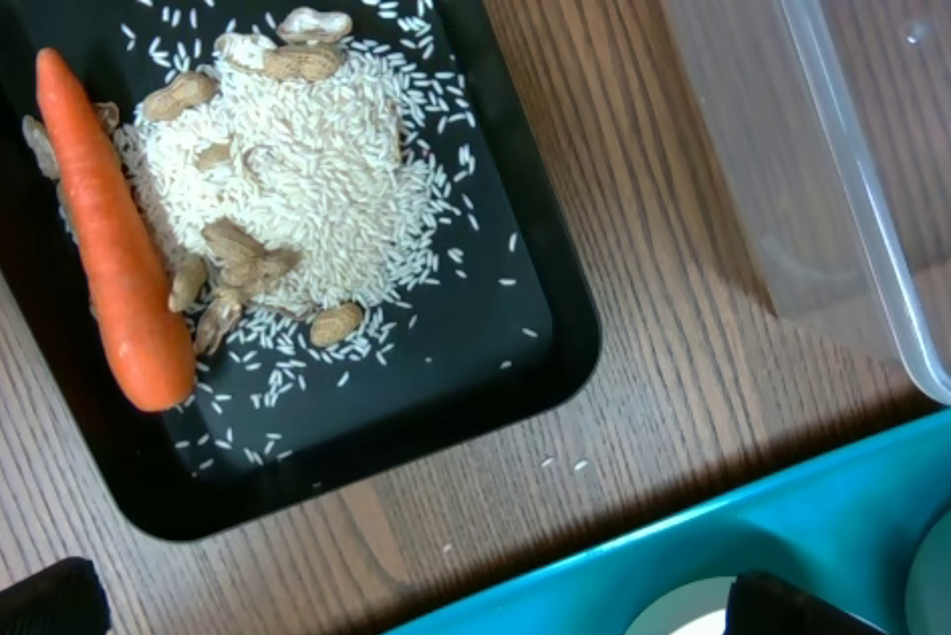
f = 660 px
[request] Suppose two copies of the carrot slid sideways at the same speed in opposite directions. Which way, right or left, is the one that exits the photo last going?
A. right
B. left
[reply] A. right
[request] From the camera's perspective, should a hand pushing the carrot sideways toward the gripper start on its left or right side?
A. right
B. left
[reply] B. left
